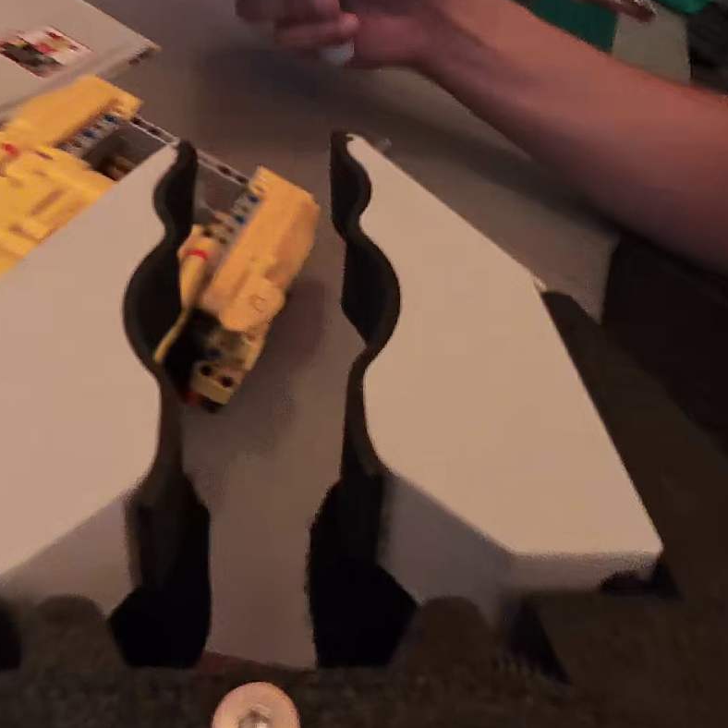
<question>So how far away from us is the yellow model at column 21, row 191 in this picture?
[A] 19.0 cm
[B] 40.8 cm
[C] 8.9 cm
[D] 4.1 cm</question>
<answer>A</answer>
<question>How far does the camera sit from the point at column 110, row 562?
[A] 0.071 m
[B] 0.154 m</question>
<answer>A</answer>
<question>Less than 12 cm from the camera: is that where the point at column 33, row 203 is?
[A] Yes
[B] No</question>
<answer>B</answer>
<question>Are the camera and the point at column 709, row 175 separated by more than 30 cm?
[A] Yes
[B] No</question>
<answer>A</answer>
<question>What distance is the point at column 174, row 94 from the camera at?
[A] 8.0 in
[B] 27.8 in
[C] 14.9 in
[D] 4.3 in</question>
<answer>C</answer>
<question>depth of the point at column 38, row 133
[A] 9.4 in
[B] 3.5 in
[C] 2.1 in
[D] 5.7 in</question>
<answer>A</answer>
